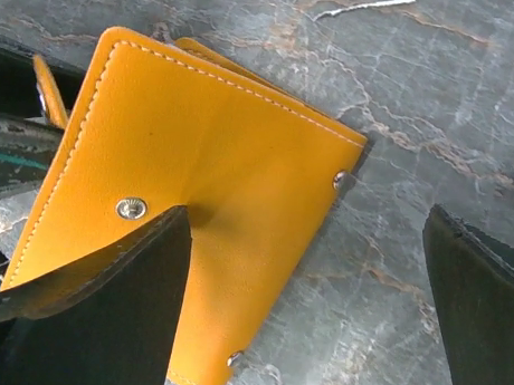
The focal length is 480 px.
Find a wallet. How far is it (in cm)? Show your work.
Location: (187, 135)
Endpoints: (60, 144), (291, 271)
Apparent size = √((291 − 60)² + (271 − 144)²) = 264 px
Real size ≈ 7.9 cm
Depth = focal length × real size / apparent size = 480 × 7.9 / 264 = 14.4 cm
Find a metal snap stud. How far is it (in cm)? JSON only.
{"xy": [131, 208], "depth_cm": 14.2}
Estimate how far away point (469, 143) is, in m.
0.16
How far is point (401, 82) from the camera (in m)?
0.16
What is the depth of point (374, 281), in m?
0.16
